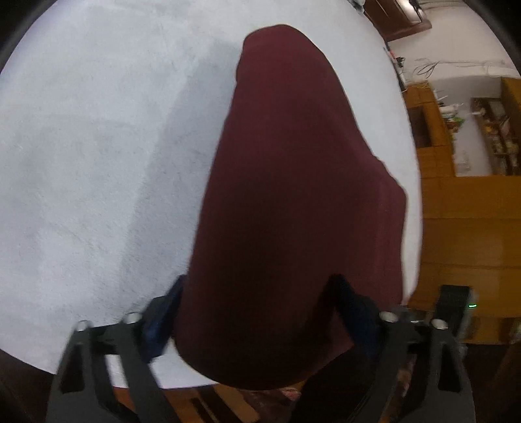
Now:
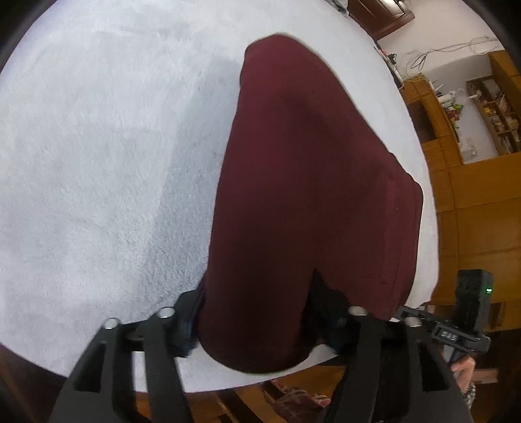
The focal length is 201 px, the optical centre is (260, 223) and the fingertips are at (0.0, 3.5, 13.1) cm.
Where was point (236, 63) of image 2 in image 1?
[233, 50]
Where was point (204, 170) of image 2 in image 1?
[183, 172]
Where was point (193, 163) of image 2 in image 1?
[172, 164]
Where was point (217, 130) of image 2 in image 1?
[202, 127]
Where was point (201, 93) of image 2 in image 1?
[190, 82]
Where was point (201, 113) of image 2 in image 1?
[188, 106]
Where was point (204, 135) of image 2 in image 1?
[187, 132]
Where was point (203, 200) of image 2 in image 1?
[180, 206]
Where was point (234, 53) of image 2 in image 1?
[234, 38]
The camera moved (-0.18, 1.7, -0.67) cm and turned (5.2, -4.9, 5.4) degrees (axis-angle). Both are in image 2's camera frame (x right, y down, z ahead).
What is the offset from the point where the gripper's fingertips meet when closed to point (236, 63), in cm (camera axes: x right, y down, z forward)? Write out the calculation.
Match in image 1: (233, 50)
Lens distortion: too large to triangulate
Depth by eye ≈ 14.3 cm
Right of the camera ≈ -2.3 cm
Down from the camera ≈ -15.0 cm
Offset = (right, down, depth) − fingertips = (-2.3, -15.0, 14.3) − (0.0, 3.5, 13.1) = (-2.3, -18.5, 1.2) cm
Between the fingers? no
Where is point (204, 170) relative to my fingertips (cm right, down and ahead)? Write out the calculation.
Match in image 1: (183, 172)
Lens distortion: small
With the camera's turn undone = (183, 172) rotated by (-5.2, 4.9, -5.4) degrees = (200, 198)
Disparity in y = 198 − 170 = 28 px
Pixels from centre = 198 − 223 = -25 px
Depth = (focal length × move down − pixels from centre × move ahead) / disparity = (201 × 1.7 − (-25) × (-0.67)) / 28 = (341.7 − 16.75) / 28 = 324.95 / 28 = 11.6 cm
Right of the camera ≈ -3.5 cm
Down from the camera ≈ -3.2 cm
Offset = (right, down, depth) − fingertips = (-3.5, -3.2, 11.6) − (0.0, 3.5, 13.1) = (-3.5, -6.7, -1.5) cm
Between the fingers? no
